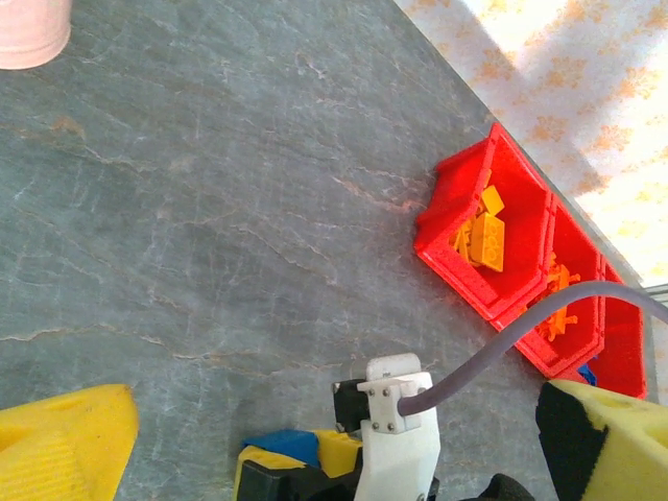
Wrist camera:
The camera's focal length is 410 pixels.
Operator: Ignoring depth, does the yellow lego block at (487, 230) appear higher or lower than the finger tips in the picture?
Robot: Higher
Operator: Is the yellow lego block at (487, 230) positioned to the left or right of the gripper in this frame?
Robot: Right
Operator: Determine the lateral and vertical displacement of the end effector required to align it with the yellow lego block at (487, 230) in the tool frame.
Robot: 17.4 centimeters right; 10.9 centimeters down
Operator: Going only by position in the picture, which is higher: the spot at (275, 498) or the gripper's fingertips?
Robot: The gripper's fingertips
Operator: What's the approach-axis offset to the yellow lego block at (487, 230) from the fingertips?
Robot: About 36.3 centimeters
